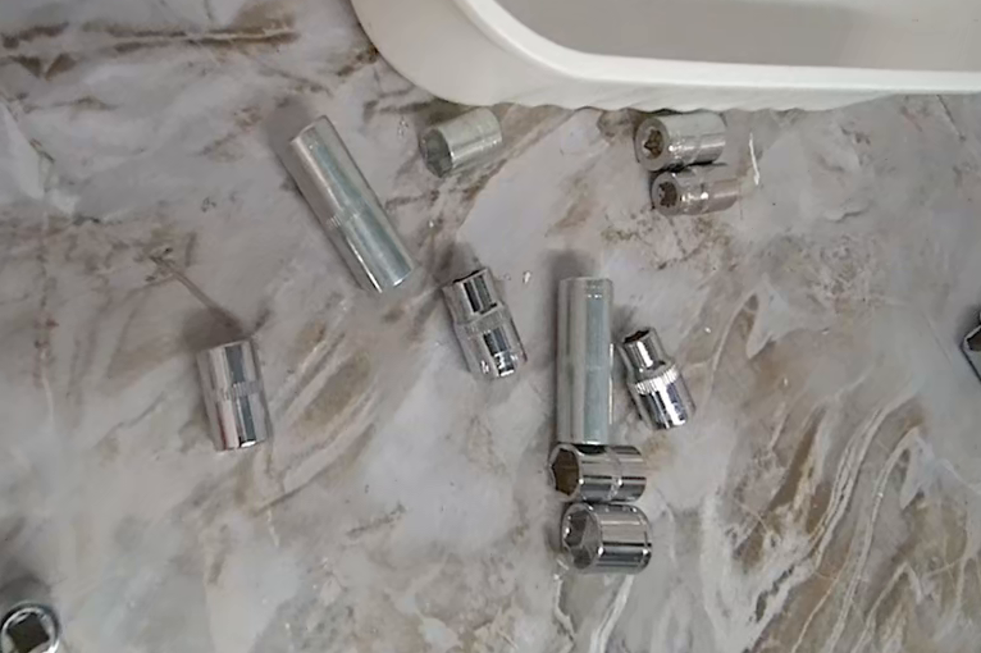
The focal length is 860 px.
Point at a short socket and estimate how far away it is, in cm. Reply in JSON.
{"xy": [477, 310], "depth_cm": 24.9}
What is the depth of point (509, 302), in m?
0.267
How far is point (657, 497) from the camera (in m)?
0.283
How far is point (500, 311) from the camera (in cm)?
24.7
